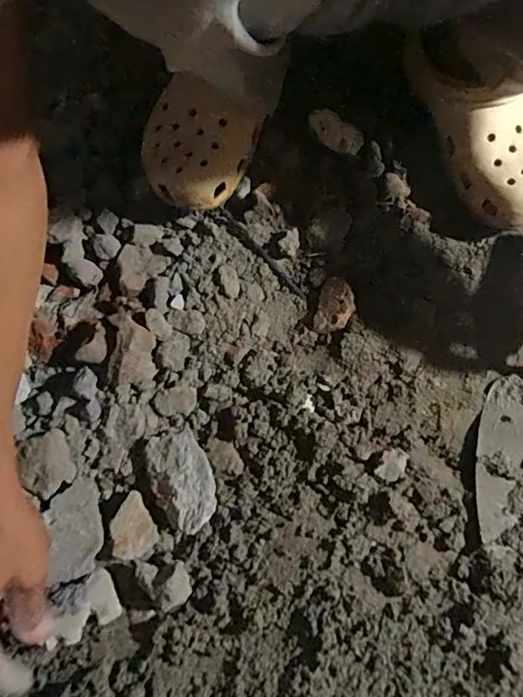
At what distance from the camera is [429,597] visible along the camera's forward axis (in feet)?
1.413

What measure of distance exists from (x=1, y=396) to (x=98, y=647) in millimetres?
228

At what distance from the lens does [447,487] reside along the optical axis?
1.447 ft

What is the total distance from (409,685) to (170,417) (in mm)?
292

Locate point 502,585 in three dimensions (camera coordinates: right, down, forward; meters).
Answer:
(0.198, 0.193, 0.423)

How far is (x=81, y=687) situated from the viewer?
1.357 feet

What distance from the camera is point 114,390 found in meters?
0.473

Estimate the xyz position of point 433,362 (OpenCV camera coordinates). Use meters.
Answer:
(0.162, 0.012, 0.470)

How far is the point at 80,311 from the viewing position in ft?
1.638

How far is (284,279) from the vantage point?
0.494 m

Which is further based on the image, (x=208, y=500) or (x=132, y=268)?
(x=132, y=268)

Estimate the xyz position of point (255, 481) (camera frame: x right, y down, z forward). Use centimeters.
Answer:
(-0.4, 11.4, 45.1)

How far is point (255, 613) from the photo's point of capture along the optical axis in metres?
0.428

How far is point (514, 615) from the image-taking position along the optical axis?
1.386 ft

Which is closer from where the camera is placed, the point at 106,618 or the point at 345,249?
the point at 106,618

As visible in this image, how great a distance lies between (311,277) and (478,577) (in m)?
0.297

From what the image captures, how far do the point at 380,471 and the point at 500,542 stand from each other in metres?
0.112

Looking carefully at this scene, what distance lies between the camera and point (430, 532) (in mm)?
442

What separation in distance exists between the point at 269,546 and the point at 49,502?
192mm

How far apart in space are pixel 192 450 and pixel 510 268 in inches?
13.74
